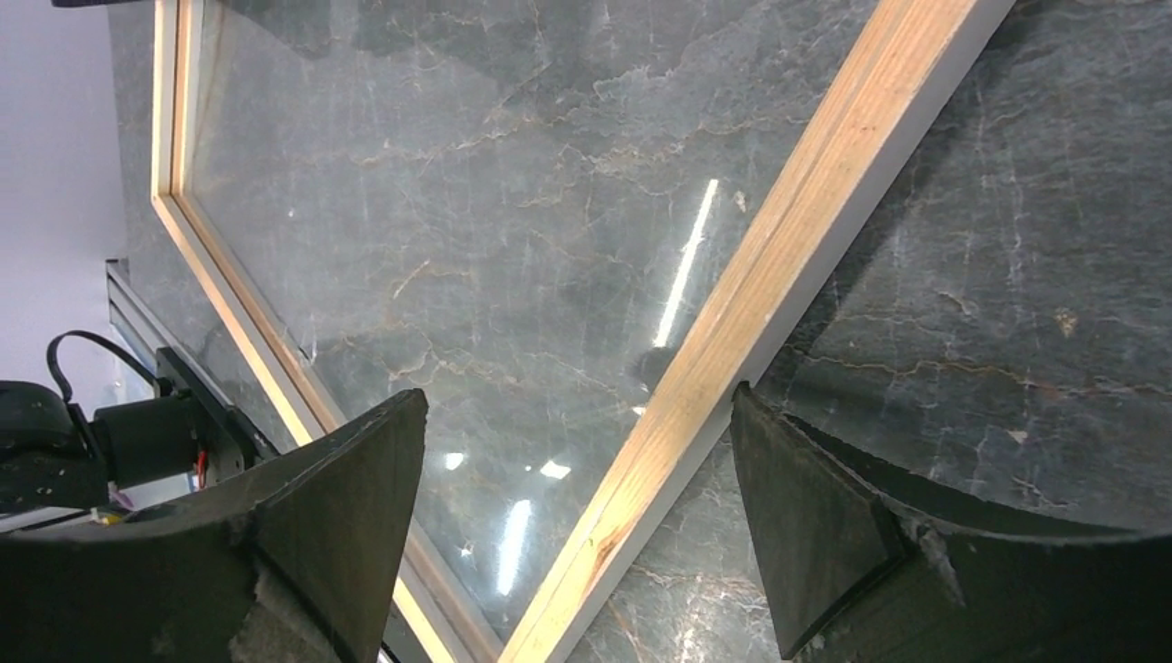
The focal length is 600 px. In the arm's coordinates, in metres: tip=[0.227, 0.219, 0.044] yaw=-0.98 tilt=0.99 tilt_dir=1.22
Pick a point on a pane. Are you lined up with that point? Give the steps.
Pane: pixel (485, 169)
Spot straight below the gripper: (660, 377)
Error right in the image ≈ -0.076 m
Error up in the image ≈ 0.065 m
Image right, in the arm's axes = (cos(yaw), sin(yaw)) = (cos(-0.98), sin(-0.98)) = (0.557, -0.830)
Image up, in the arm's axes = (-sin(yaw), cos(yaw)) = (0.830, 0.557)
Move = error right × image right + error up × image up = -0.076 × (0.557, -0.830) + 0.065 × (0.830, 0.557) = (0.012, 0.099) m
New position = tip + move = (0.227, 0.219) + (0.012, 0.099) = (0.239, 0.318) m
Distance to move = √(0.012² + 0.099²) = 0.100 m
Lined up (within 0.02 m)? 0.100 ≥ 0.02, so no
